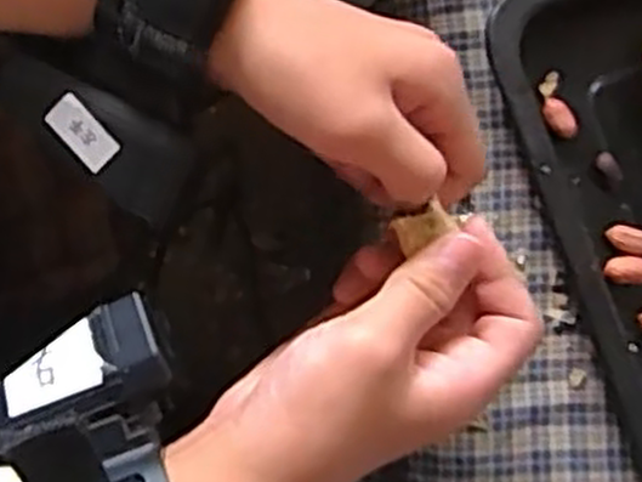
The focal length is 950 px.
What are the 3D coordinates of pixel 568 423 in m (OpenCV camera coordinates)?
(0.091, 0.068, 0.374)

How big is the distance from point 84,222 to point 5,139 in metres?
0.047

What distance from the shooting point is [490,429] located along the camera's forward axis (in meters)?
0.373

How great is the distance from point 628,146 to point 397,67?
15.6 centimetres

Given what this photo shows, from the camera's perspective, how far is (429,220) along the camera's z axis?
0.288 meters

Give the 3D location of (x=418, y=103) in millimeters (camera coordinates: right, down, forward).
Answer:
(28, -41, 283)

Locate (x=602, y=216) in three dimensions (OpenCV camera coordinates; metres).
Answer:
(0.109, -0.010, 0.387)

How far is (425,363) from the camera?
27.8 centimetres

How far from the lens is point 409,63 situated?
27.7 cm

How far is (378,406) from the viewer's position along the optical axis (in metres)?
0.267

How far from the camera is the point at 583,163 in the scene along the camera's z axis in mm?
388

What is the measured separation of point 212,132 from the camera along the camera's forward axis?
2.468ft

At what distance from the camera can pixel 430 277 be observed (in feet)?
0.921

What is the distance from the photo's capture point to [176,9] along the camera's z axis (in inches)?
10.09
